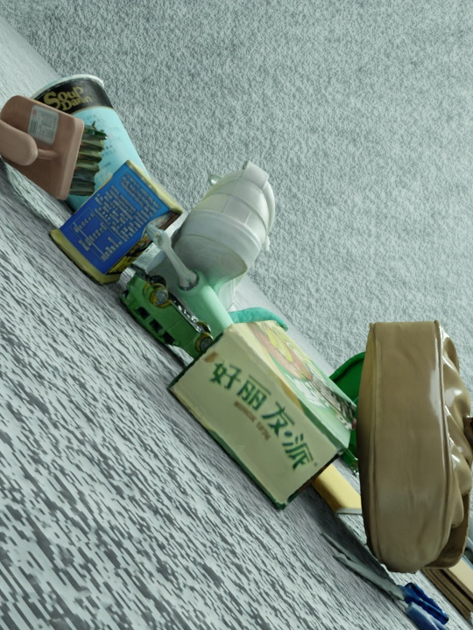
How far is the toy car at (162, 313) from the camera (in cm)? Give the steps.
Opposite edges: (130, 279), (202, 353)
Real span across the view ≈ 8.2 cm
Span in the image = sqrt((202 - 130)^2 + (353 - 279)^2) = 103 px
Focal length ≈ 800 px
Distance from the camera = focal length * real span / span in the image = 800 * 8.2 / 103 = 63.7 cm
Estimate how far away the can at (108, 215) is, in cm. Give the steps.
Opposite edges: (75, 264), (156, 184)
Real span across the view ≈ 9.2 cm
Span in the image = sqrt((156 - 75)^2 + (264 - 184)^2) = 114 px
Distance from the camera = focal length * real span / span in the image = 800 * 9.2 / 114 = 64.6 cm
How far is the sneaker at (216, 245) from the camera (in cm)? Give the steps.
Opposite edges: (266, 172), (188, 267)
Real span across the view ≈ 11.2 cm
Span in the image = sqrt((266 - 188)^2 + (267 - 172)^2) = 123 px
Distance from the camera = focal length * real span / span in the image = 800 * 11.2 / 123 = 72.8 cm
